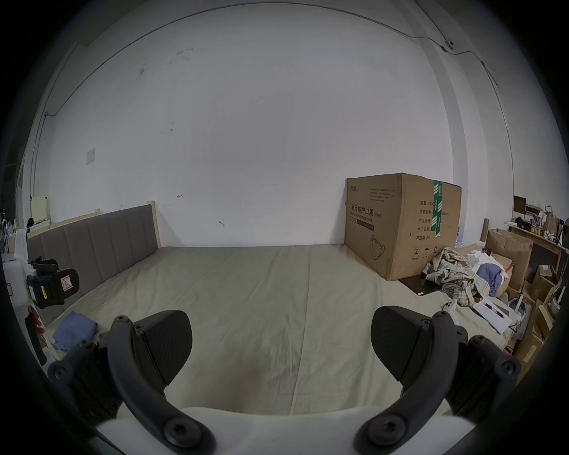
The depth at the spot at (321, 260) is 93.5cm.
When the spot at (239, 238) and the spot at (319, 284) are compared by distance to the camera, the closer is the spot at (319, 284).
Of the spot at (395, 270) and the spot at (415, 145), the one farther from the camera is the spot at (415, 145).
In camera coordinates, the spot at (351, 230) has a depth of 112.4cm.
Taking depth into account, the spot at (351, 230) and the spot at (303, 81) are 117.6cm apart.
